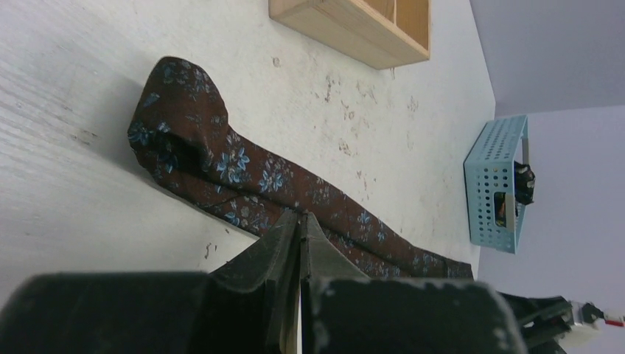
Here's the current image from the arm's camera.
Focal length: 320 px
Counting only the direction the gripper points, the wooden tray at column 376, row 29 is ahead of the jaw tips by 0.150 m.
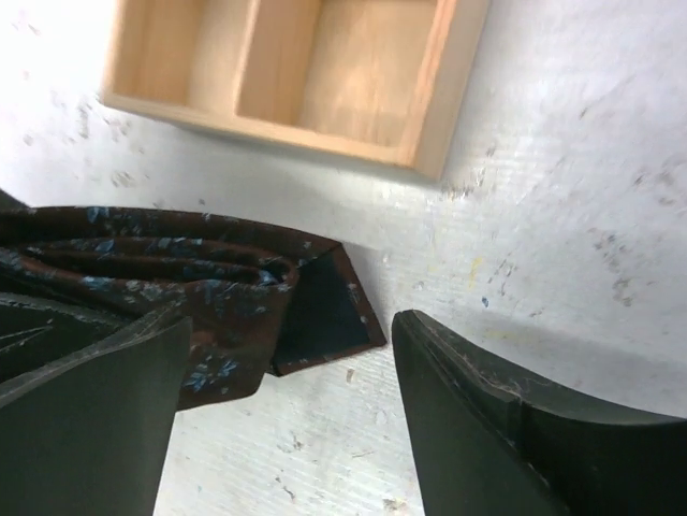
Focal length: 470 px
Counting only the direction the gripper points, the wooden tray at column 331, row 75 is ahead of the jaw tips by 0.134 m.
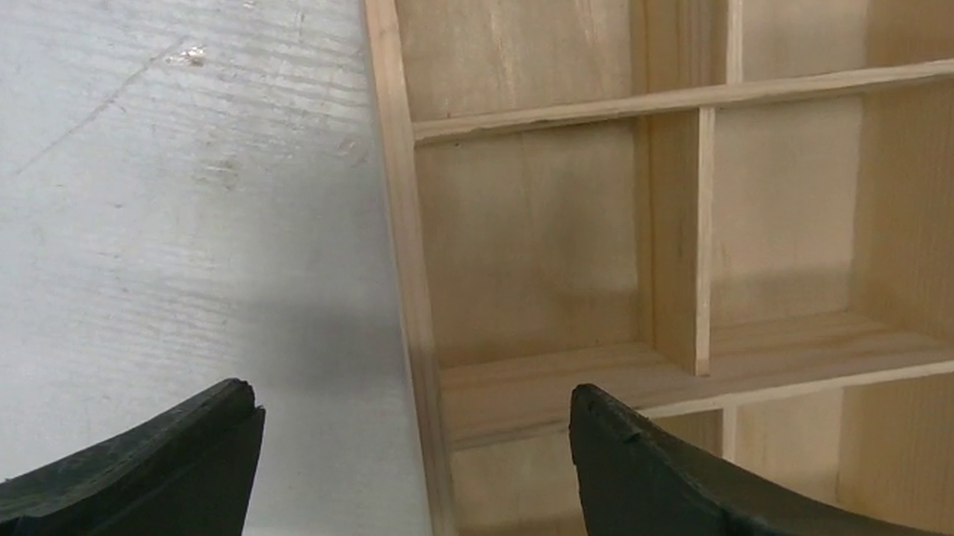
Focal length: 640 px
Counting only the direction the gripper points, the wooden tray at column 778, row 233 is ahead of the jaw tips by 0.075 m.
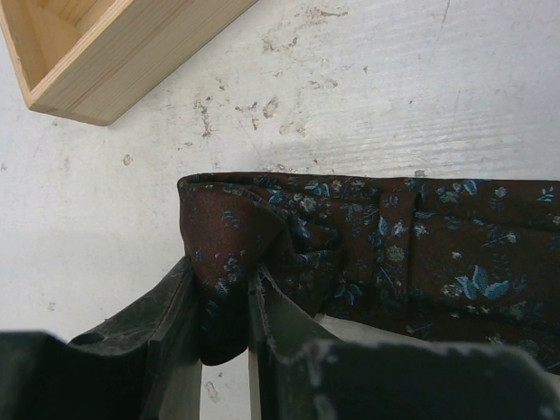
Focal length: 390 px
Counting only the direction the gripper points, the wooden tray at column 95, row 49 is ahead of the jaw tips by 0.097 m.
